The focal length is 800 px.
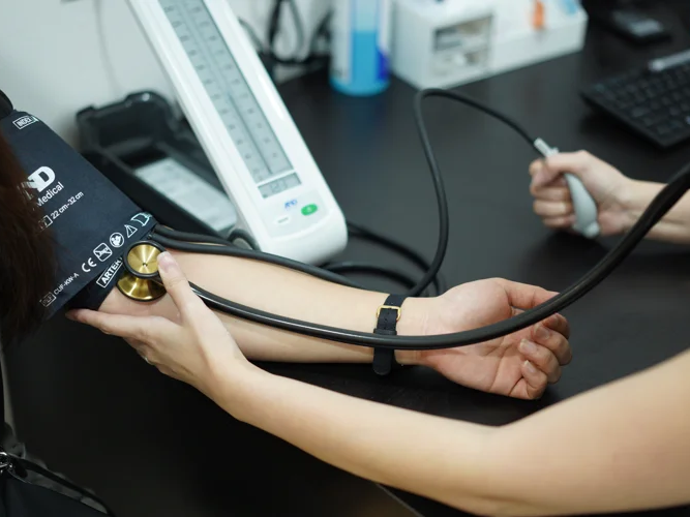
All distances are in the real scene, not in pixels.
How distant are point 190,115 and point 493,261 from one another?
0.36 meters

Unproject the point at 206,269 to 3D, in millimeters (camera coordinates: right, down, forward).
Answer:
(-132, 10, 760)

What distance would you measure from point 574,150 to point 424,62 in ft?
0.84

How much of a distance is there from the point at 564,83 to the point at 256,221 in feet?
2.06

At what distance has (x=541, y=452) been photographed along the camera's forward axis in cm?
56

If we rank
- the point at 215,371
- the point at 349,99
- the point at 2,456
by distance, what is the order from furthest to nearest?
the point at 349,99 > the point at 2,456 > the point at 215,371

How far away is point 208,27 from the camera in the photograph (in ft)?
2.75

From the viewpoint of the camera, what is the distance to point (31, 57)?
3.10 ft

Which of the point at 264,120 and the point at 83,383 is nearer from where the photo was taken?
the point at 264,120

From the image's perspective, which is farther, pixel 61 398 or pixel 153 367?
pixel 61 398

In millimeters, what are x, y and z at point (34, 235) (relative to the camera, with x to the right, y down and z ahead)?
(-271, -20, 698)

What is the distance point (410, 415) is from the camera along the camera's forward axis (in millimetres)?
623

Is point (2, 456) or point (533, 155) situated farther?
point (533, 155)

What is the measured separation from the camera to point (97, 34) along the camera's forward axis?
0.99 metres

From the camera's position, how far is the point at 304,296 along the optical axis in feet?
2.46

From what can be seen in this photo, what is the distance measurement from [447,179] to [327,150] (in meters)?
0.17

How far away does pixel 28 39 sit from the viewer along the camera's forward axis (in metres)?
0.93

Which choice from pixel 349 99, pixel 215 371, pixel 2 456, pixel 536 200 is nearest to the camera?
pixel 215 371

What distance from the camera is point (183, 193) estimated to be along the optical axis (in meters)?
0.94

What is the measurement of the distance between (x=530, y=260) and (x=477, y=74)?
423 mm

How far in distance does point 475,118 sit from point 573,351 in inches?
18.0

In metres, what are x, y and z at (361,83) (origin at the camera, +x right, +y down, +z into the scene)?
(0.02, -0.26, 1.16)

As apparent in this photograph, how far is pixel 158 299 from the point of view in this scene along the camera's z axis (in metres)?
0.76
